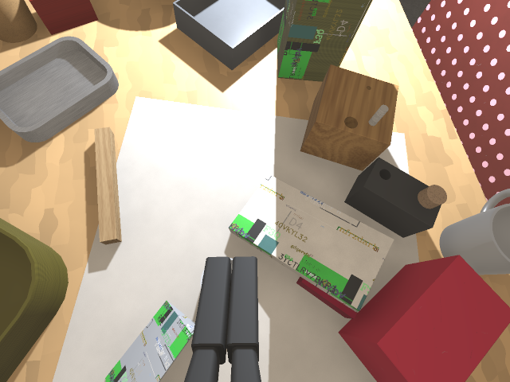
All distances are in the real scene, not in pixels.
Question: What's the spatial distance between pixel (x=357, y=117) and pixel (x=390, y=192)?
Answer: 9.9 cm.

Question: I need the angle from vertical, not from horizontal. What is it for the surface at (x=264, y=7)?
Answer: 90 deg.

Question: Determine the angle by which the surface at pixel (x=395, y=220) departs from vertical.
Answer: 0 deg.

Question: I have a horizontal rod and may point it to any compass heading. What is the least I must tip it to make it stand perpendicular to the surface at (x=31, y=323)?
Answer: 0 deg.

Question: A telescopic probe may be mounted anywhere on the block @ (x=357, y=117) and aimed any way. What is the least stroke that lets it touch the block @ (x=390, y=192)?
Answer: 1.0 cm.

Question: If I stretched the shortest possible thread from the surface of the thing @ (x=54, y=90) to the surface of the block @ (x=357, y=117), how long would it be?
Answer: 27.7 cm.

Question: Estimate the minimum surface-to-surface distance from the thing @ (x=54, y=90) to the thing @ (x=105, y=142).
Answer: 4.1 cm.

